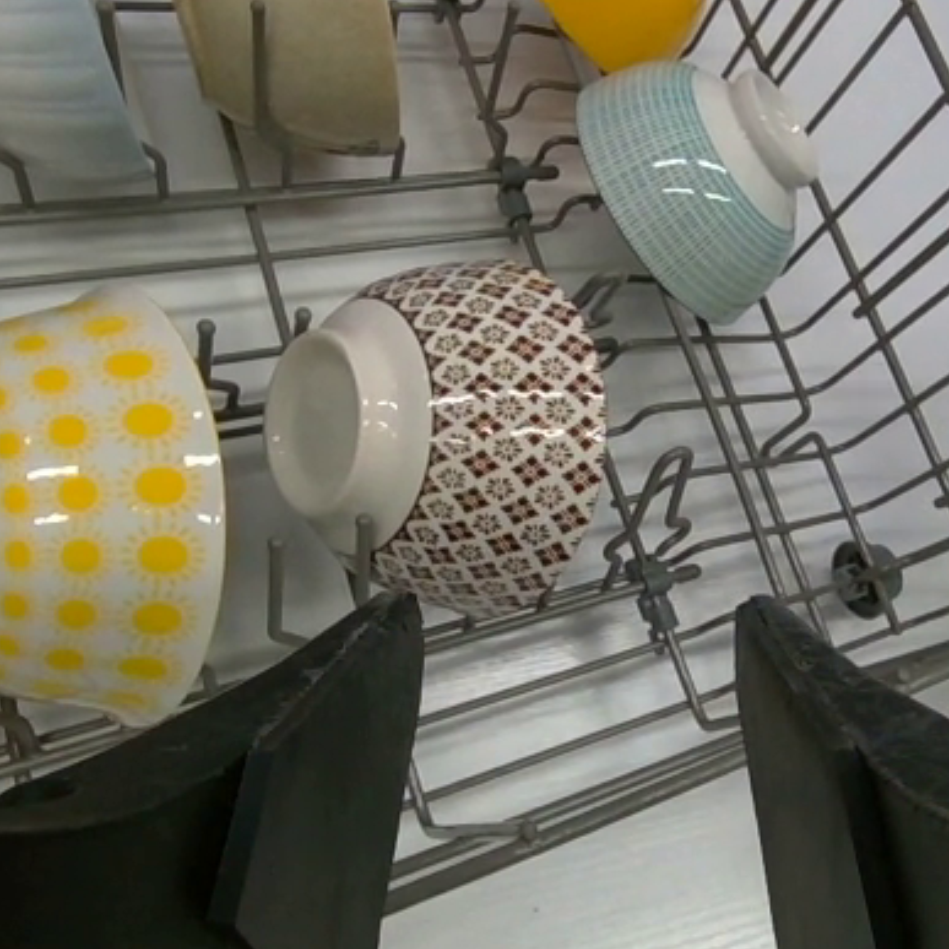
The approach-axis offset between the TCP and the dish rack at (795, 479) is 0.217 m.
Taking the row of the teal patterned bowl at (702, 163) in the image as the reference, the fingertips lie below it.
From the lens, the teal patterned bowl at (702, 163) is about 0.348 m away.
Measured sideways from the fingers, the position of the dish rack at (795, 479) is 0.090 m right.
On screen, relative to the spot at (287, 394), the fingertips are lower.
